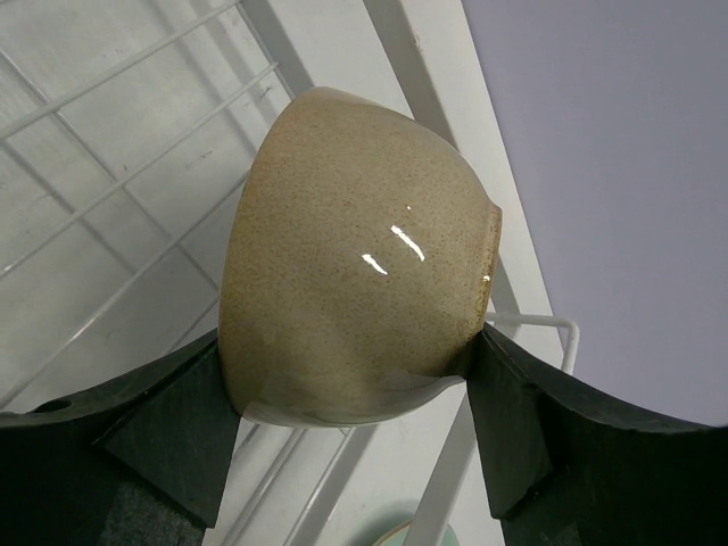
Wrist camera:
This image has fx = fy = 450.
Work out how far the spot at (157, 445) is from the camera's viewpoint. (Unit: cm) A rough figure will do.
Depth: 8 centimetres.
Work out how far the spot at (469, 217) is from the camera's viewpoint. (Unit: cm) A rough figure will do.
Depth: 12 centimetres.
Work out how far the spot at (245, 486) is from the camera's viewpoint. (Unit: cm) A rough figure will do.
Depth: 23 centimetres.
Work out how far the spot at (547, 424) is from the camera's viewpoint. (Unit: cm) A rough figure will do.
Depth: 8 centimetres.
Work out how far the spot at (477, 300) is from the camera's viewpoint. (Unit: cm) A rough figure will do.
Depth: 12 centimetres.
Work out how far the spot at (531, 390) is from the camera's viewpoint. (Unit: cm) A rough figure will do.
Depth: 8 centimetres.
